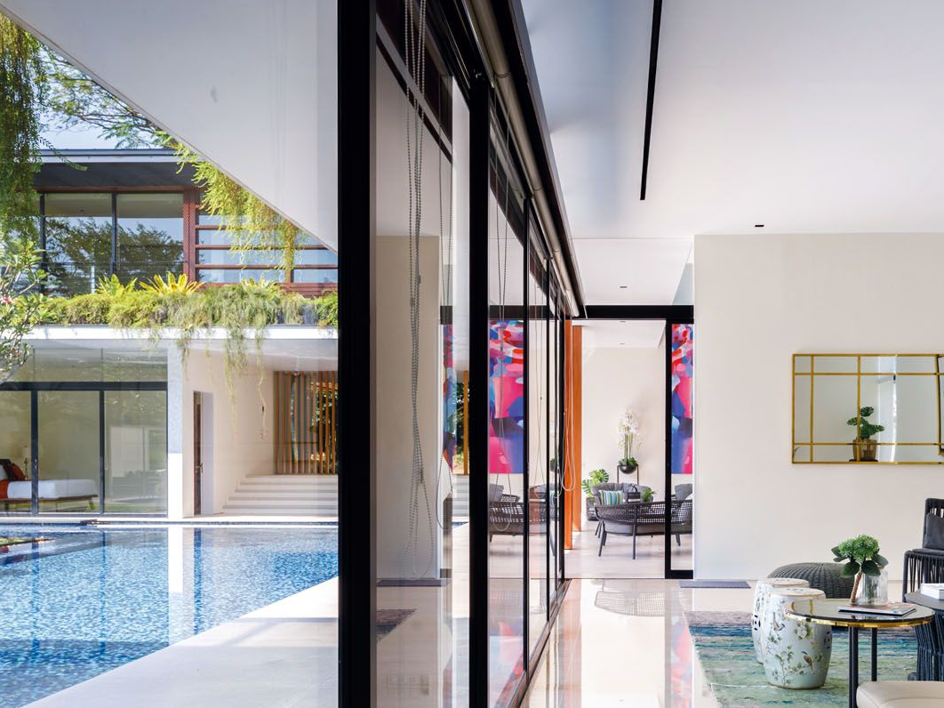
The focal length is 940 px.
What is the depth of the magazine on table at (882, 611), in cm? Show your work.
Edges: (838, 612), (916, 610)
Actual size ≈ 30.5 cm
Apparent size = √((916 − 838)² + (612 − 610)²) = 78 px
Distance = focal length × actual size ÷ apparent size = 940 × 30.5 ÷ 78 = 367.6 cm
